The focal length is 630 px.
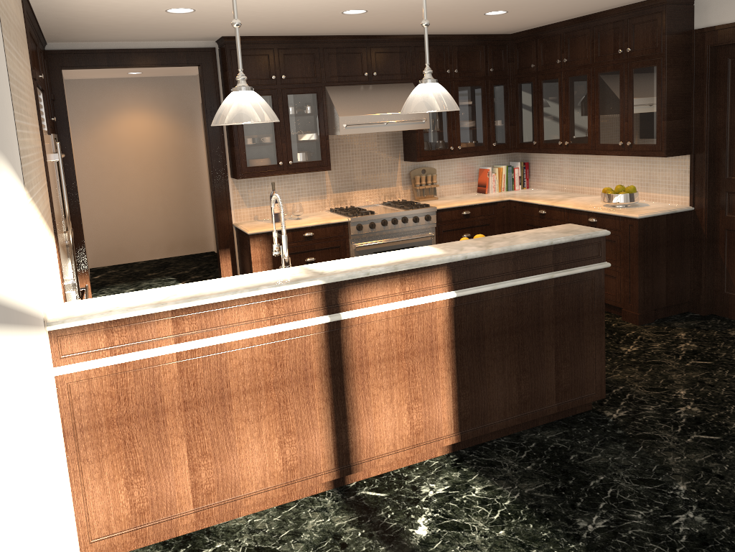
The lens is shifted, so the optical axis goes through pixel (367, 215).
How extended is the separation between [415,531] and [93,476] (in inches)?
54.4

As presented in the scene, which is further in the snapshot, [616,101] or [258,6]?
[616,101]

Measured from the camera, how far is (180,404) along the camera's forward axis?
2.71 m

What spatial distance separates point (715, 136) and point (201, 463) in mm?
4555

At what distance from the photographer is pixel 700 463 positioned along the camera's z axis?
10.3 feet

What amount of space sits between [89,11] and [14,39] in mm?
1525

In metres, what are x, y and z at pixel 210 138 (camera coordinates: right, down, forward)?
(-1.45, -0.72, 5.87)

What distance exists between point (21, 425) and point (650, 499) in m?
2.64

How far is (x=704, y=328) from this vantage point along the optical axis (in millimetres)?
4985

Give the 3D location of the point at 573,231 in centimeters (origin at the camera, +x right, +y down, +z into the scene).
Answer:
(117, 9, 359)

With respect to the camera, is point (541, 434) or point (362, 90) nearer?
point (541, 434)

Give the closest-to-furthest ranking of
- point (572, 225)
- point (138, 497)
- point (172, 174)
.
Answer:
point (138, 497) < point (572, 225) < point (172, 174)

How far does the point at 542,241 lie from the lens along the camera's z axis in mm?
3379

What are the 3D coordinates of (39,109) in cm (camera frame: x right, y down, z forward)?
(-181, -58, 349)

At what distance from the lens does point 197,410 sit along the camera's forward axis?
2.75 meters

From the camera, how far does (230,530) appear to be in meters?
2.86

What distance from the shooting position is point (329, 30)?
220 inches

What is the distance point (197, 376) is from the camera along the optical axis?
2730 millimetres

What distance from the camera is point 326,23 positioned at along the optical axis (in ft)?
17.0

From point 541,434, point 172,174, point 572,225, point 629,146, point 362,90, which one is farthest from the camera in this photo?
point 172,174

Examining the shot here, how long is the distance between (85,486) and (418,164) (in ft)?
15.8

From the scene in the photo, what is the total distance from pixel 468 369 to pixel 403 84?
3.63m
